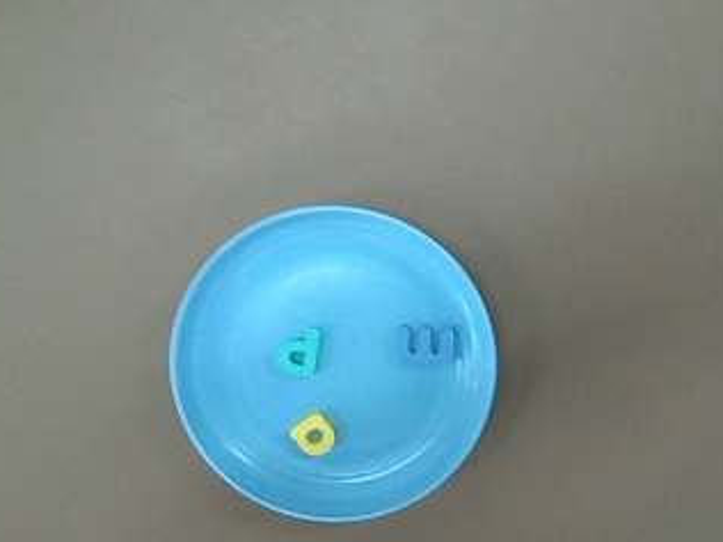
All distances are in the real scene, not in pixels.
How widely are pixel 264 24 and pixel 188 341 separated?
0.20m

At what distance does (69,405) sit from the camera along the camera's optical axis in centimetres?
57.0

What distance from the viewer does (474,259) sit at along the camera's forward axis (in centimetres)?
55.4

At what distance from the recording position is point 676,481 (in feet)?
1.87

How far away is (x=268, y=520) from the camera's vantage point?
1.894ft

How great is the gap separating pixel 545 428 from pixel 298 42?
287 mm

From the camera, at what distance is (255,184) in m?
0.55

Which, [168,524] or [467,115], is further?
[168,524]

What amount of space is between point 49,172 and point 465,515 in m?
0.34

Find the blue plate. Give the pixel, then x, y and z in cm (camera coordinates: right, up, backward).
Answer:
(326, 282), at (-2.2, -0.8, -55.0)

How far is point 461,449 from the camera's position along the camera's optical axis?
0.54 m

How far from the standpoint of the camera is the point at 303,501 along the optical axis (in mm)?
553

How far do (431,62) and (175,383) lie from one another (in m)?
0.25

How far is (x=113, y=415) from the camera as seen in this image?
570 mm

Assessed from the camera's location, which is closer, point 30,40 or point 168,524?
point 30,40

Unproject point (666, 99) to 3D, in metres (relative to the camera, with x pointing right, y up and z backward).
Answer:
(0.186, 0.104, -0.539)

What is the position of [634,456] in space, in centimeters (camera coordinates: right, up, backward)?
(17.7, -12.1, -56.8)
